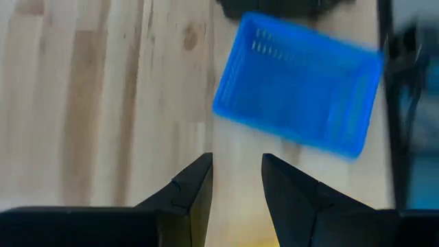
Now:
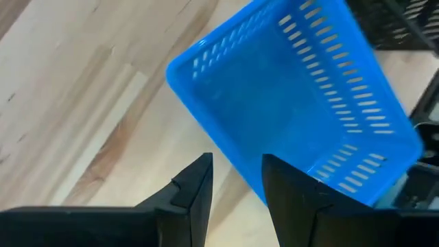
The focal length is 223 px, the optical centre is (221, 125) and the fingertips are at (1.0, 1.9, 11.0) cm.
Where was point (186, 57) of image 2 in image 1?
[220, 90]
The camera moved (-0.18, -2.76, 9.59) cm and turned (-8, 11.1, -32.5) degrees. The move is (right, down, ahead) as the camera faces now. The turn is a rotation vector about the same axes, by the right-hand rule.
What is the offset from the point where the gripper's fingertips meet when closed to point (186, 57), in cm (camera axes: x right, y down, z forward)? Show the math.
Same point in image 1: (220, 90)
Lens distortion: too large to triangulate
Estimated depth ≈ 11.8 cm
Right of the camera = (x - centre x) * depth / focal length = (186 - 221) * 11.8 / 223 = -1.9 cm
Down from the camera = (y - centre y) * depth / focal length = (57 - 125) * 11.8 / 223 = -3.6 cm
Offset = (right, down, depth) - fingertips = (-1.9, -3.6, 11.8) - (1.0, 1.9, 11.0) = (-2.9, -5.5, 0.8) cm
Is that point where the fingertips would close? no
